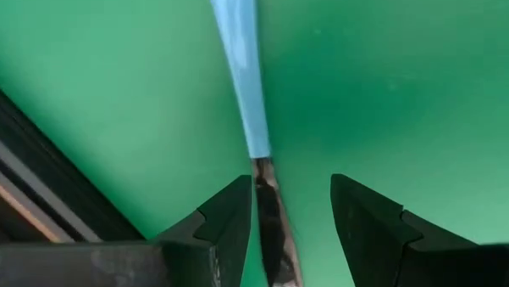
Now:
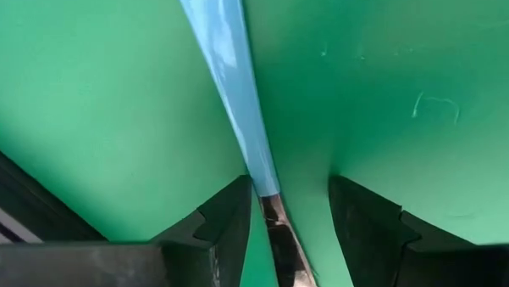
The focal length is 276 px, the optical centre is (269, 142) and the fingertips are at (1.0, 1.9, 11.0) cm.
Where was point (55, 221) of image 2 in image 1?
[65, 179]
